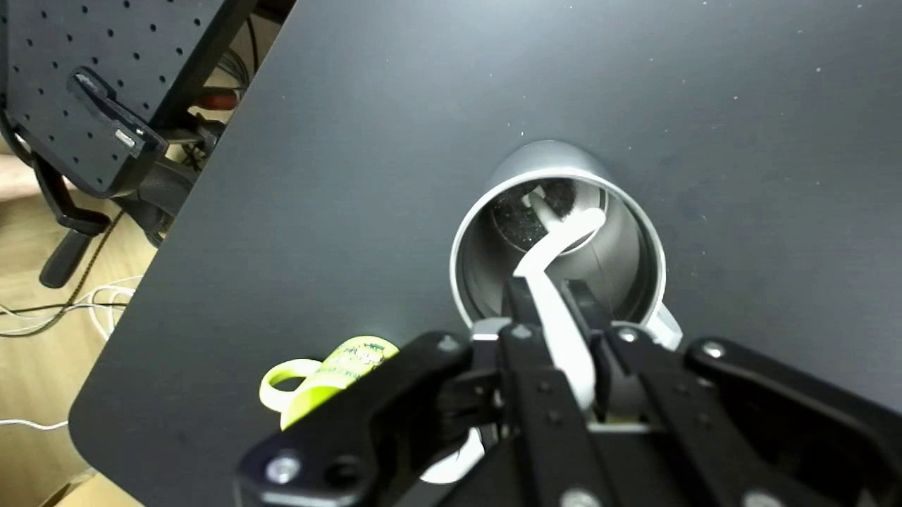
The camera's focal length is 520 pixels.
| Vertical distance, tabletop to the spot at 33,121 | 0 cm |
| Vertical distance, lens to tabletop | 43 cm |
